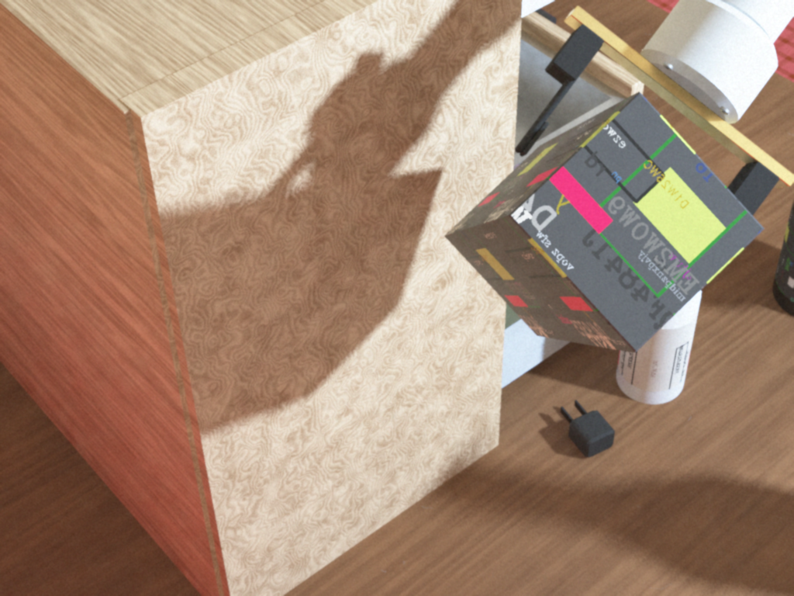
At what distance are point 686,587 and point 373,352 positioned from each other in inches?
11.29

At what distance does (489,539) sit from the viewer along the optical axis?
3.318 ft

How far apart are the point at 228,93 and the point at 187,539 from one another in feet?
1.222

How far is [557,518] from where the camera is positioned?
102.3 centimetres

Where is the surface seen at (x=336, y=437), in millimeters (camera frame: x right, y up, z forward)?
(-38, -89, 913)

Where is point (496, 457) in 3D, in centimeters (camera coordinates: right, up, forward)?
(7.4, -11.9, 106.2)

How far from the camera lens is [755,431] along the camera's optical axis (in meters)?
1.075

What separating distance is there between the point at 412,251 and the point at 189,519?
0.748ft

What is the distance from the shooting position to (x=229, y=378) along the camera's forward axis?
80.3 centimetres

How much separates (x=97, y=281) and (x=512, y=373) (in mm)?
378

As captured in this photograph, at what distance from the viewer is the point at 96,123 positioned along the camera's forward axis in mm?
688

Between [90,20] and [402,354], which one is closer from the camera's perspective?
[90,20]

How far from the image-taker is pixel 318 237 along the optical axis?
2.572 ft

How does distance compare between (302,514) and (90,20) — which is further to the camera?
(302,514)

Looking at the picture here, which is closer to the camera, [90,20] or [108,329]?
[90,20]

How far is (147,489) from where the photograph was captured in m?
0.959

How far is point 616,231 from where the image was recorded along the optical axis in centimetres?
57.8
